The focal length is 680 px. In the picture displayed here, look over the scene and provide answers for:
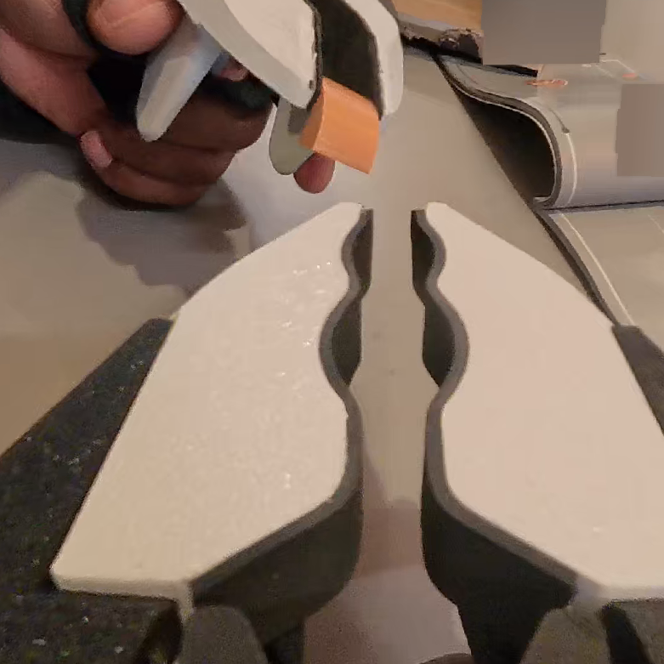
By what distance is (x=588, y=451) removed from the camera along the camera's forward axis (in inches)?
3.01

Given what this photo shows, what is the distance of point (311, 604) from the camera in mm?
79

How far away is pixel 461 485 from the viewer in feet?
0.243

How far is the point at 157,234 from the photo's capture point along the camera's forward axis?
0.273 m

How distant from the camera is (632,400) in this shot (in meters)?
0.082

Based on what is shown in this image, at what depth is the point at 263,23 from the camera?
15.3cm

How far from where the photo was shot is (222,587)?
0.068 m
